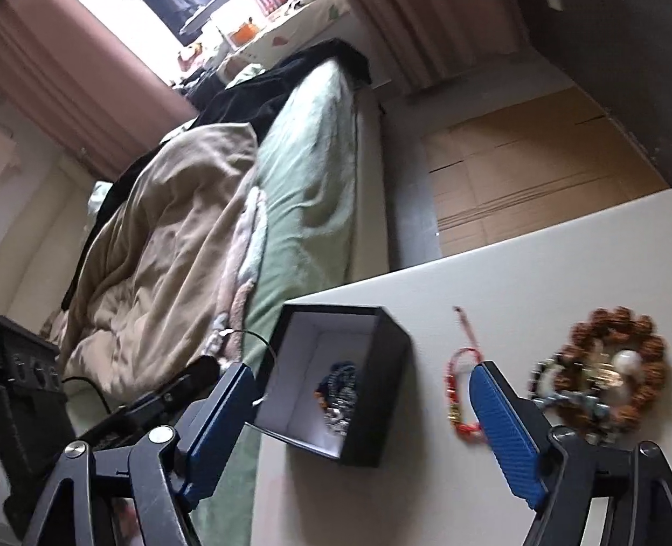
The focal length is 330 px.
Report the depth value at pixel (92, 297). Answer in centimeters. No need to be exact. Number only. Answer: 74
Report the depth value at pixel (616, 266). Answer in centimeters. No need to be exact. Number only. Answer: 19
Report the depth value at pixel (132, 358). Answer in centimeters. No need to be exact. Number only. Answer: 42
